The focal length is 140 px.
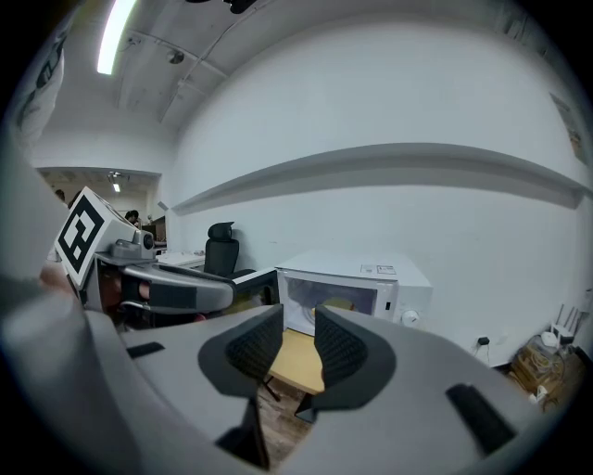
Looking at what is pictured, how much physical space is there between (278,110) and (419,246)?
4.002ft

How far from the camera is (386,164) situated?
0.653 meters

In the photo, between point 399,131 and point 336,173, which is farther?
point 336,173

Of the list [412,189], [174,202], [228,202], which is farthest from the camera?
[174,202]

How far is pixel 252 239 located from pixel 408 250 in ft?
3.642

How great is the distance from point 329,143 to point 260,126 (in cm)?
58.4

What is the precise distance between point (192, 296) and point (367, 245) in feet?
2.621

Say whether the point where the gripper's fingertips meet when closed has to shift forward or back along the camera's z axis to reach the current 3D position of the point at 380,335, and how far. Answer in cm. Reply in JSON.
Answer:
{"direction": "back", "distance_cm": 4.8}

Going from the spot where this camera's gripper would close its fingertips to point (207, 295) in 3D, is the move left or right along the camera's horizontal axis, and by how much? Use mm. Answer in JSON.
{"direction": "left", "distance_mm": 71}

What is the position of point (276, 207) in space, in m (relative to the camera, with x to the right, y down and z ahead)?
(-0.163, -0.223, 1.019)

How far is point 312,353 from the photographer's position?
0.362 meters

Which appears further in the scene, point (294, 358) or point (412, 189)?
point (412, 189)

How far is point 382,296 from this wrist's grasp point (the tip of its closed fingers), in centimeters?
31.0

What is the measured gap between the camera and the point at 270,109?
80.7 cm

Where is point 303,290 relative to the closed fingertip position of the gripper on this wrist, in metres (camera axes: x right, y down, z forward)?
(0.030, 0.194, 0.518)

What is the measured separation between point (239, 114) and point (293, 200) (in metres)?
0.987

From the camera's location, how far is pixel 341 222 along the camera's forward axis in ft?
2.636

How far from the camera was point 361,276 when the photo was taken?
1.071ft

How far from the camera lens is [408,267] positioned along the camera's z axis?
341 millimetres

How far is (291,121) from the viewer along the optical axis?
73.6 cm

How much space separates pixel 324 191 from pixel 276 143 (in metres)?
0.442

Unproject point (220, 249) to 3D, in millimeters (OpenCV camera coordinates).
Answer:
(-692, 103, 1141)

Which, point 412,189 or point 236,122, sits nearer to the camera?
point 412,189

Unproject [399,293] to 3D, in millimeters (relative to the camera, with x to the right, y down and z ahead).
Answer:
(223, 124, 257)

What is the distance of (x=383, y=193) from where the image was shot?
2.230 ft

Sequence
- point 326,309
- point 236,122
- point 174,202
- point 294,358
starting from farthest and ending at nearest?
1. point 174,202
2. point 236,122
3. point 294,358
4. point 326,309

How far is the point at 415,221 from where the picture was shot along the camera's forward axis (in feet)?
1.991
